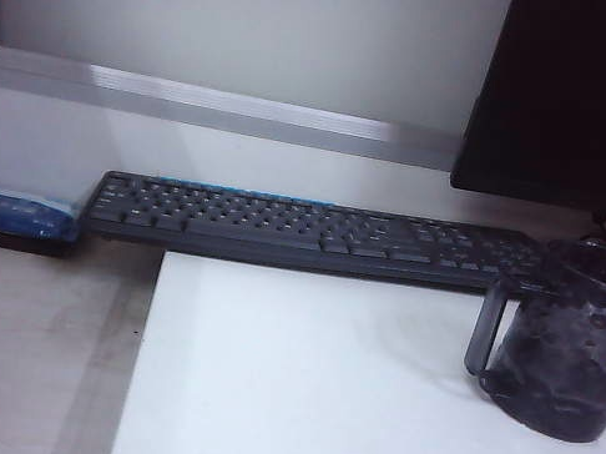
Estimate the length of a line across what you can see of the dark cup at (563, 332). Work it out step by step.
True span ≈ 12.1 cm
Opposite edges: (530, 427), (595, 242)
Span in the image = √((595 - 530)² + (427 - 242)²) = 196 px
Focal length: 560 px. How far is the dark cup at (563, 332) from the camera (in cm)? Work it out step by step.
Depth = focal length · true span / span in the image = 560 · 12.1 / 196 = 34.6 cm
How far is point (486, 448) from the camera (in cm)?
31.5
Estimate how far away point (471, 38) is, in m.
0.533
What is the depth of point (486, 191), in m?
0.500
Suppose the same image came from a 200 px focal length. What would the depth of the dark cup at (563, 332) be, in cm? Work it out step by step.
Depth = focal length · true span / span in the image = 200 · 12.1 / 196 = 12.3 cm
